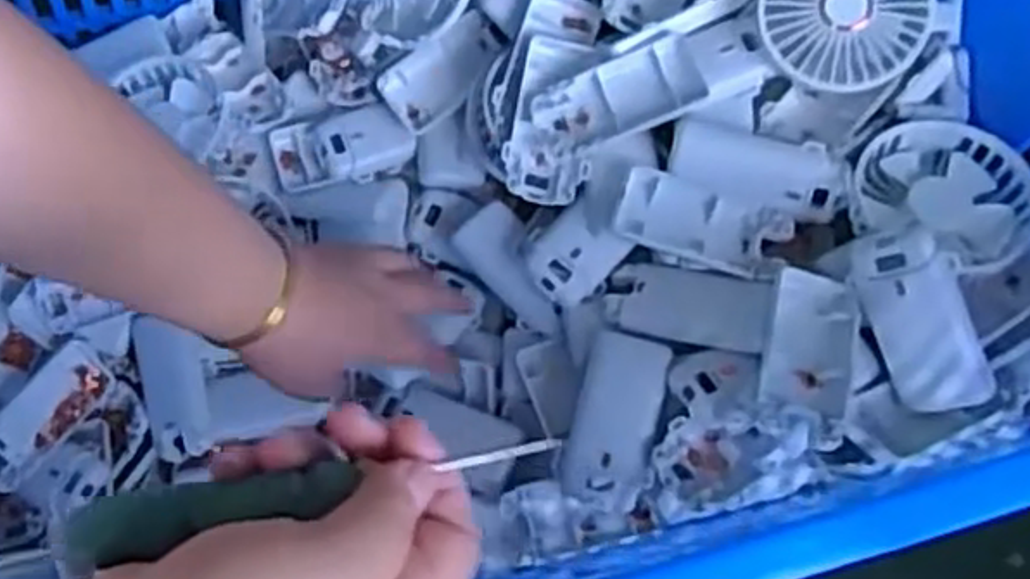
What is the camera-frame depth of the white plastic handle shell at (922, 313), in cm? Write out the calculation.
Opposite edges: (890, 236), (954, 411)
Physical size across the view ≈ 9.3 cm
Size in pixels = √((954 - 890)² + (411 - 236)²) = 186 px
Focal length ≈ 1110 px
Depth = focal length × physical size / size in pixels = 1110 × 9.3 / 186 = 55.5 cm
